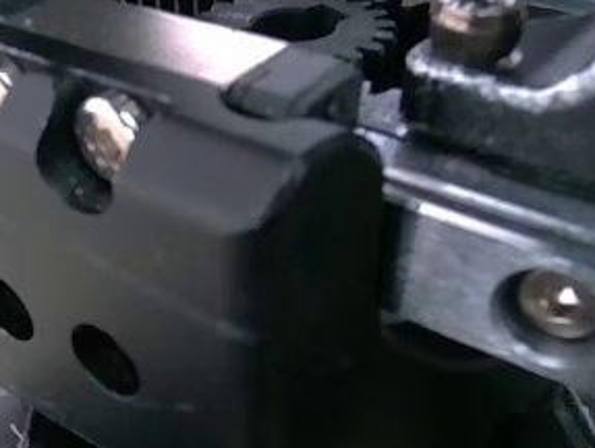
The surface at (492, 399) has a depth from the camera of 0.066 m.
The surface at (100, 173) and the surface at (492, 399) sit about 0.036 m from each other.
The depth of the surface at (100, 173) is 0.051 m.
